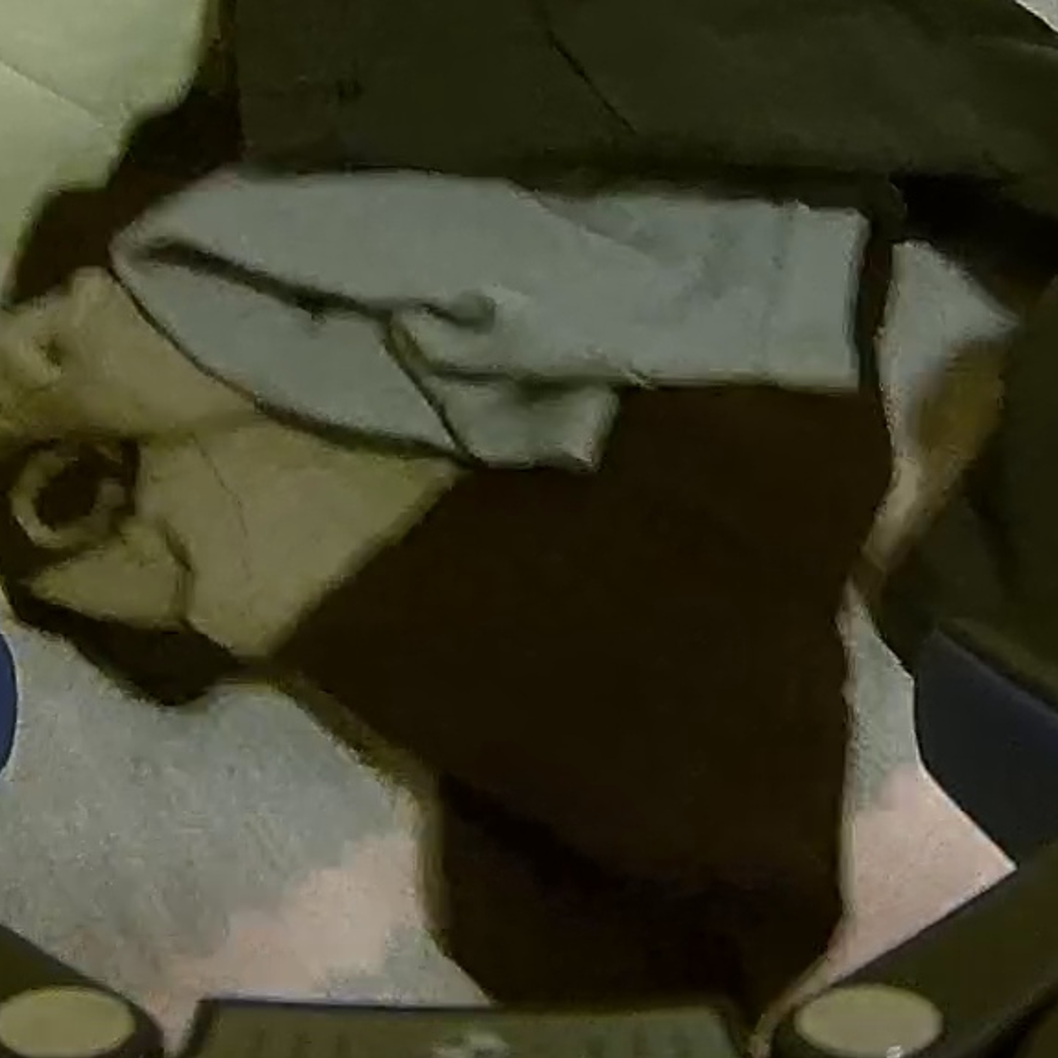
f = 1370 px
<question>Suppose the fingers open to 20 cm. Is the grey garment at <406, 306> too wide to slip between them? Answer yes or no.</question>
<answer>No.</answer>
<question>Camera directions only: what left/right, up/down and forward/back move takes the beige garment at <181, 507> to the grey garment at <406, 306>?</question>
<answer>7.7 cm to the right, 6.9 cm up, 2.0 cm forward.</answer>
